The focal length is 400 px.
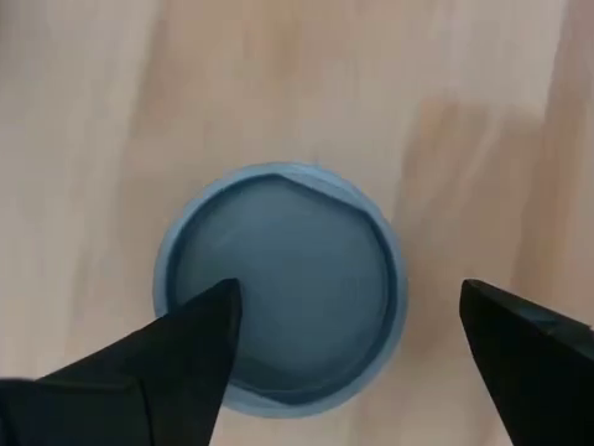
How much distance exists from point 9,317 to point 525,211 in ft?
0.567

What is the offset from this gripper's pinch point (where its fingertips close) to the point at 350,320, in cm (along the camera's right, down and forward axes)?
(0.0, 1.1, 1.5)

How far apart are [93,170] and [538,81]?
15.5 cm

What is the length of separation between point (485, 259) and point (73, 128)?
14.3 cm

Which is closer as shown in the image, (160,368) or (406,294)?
(160,368)

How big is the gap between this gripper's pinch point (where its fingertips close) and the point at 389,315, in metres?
0.020

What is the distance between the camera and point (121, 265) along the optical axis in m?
0.131

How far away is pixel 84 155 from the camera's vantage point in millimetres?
133

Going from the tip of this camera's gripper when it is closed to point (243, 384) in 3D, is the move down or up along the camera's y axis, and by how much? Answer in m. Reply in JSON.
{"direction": "down", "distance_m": 0.029}

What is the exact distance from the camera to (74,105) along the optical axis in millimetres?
133

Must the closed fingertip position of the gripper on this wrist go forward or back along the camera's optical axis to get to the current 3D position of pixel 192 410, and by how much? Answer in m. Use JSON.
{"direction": "back", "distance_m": 0.033}

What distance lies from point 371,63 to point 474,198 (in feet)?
0.191

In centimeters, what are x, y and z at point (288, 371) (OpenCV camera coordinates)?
(-0.2, 4.5, 12.2)

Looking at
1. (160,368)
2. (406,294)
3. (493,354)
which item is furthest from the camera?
(406,294)

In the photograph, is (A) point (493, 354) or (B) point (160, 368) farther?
(A) point (493, 354)

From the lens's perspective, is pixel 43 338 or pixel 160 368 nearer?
pixel 160 368

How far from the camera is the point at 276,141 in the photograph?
0.440 feet

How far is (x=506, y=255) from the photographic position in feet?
0.441

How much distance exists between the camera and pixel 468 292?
0.331 ft

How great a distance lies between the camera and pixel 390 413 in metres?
0.131

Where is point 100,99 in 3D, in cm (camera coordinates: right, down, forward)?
(-6.3, -4.0, 13.4)

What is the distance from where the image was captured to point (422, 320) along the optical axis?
13.3 centimetres

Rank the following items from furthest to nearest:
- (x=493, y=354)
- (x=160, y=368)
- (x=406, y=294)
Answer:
(x=406, y=294) > (x=493, y=354) > (x=160, y=368)

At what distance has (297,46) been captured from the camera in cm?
13.6

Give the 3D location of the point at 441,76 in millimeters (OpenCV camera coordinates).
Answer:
(50, -51, 137)

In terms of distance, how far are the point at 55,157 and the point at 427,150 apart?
4.81 inches

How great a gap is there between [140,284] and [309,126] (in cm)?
7.5
